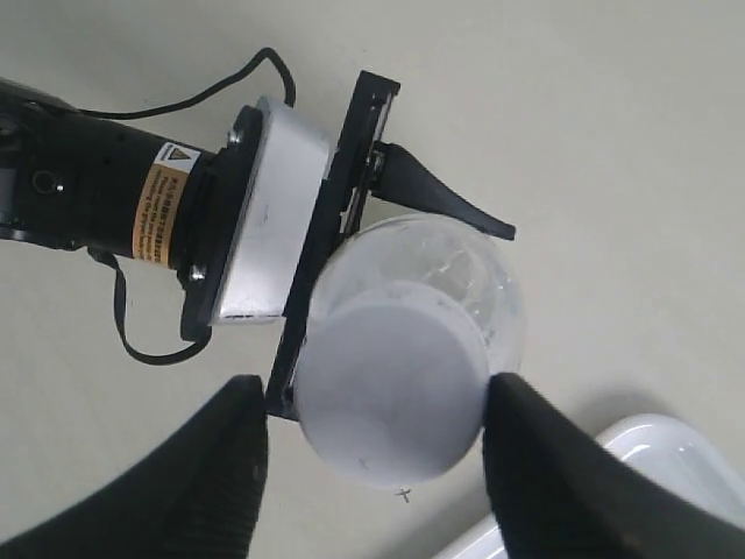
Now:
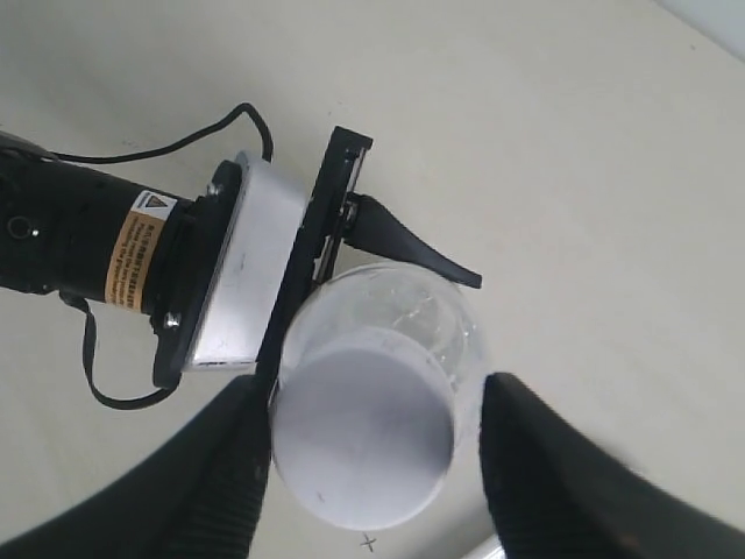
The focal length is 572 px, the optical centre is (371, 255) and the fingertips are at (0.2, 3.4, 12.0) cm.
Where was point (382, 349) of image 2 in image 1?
[411, 304]
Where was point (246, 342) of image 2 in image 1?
[272, 296]
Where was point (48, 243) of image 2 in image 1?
[73, 199]
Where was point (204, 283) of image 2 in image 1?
[228, 236]
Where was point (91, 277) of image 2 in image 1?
[118, 233]
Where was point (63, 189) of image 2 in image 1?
[85, 142]
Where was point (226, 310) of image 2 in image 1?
[251, 263]
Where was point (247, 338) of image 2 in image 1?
[273, 291]
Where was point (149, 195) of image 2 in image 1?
[172, 147]
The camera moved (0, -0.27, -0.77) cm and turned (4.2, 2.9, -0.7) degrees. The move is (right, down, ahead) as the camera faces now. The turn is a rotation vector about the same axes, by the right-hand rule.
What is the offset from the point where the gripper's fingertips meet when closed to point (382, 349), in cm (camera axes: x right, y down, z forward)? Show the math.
Match in image 1: (411, 304)
Lens distortion: small
Without the rotation = (411, 304) rotated by (-4.2, -2.9, 0.7) degrees = (381, 347)
Disparity in y = 347 - 349 = -2 px, too small to triangulate
Depth by eye ~ 12.5 cm
Right of the camera = (x - centre x) * depth / focal length = (382 - 371) * 12.5 / 572 = 0.2 cm
Down from the camera = (y - centre y) * depth / focal length = (349 - 255) * 12.5 / 572 = 2.1 cm
From the fingertips = (right, down, depth) - fingertips = (0.2, 2.1, 12.5) - (0.2, 3.4, 12.0) = (0.0, -1.3, 0.5) cm
Between the fingers? maybe
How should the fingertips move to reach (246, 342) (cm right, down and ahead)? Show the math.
Match in image 1: (272, 296)
Lens distortion: small
Without the rotation = (272, 296) rotated by (-4.2, -2.9, 0.7) degrees = (240, 338)
Disparity in x = 240 - 246 = -6 px, too small to triangulate
Depth by eye ~ 19.1 cm
Right of the camera = (x - centre x) * depth / focal length = (246 - 371) * 19.1 / 572 = -4.2 cm
Down from the camera = (y - centre y) * depth / focal length = (342 - 255) * 19.1 / 572 = 2.9 cm
From the fingertips = (right, down, depth) - fingertips = (-4.2, 2.9, 19.1) - (0.2, 3.4, 12.0) = (-4.4, -0.5, 7.1) cm
Between the fingers? no
